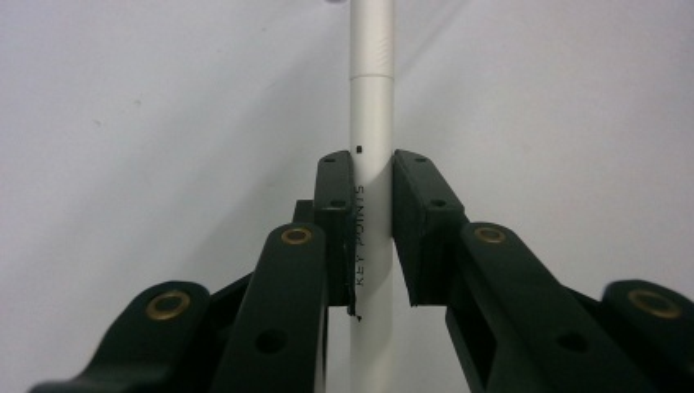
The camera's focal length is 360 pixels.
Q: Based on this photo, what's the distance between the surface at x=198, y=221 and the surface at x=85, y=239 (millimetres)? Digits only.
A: 48
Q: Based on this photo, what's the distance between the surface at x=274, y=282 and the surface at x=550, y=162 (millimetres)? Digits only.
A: 155
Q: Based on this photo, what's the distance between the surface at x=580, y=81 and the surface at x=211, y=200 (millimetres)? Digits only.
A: 182
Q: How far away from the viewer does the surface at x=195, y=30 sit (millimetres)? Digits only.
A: 165
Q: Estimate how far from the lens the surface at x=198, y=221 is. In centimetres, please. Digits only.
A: 15.4
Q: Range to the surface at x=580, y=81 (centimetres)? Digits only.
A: 17.0
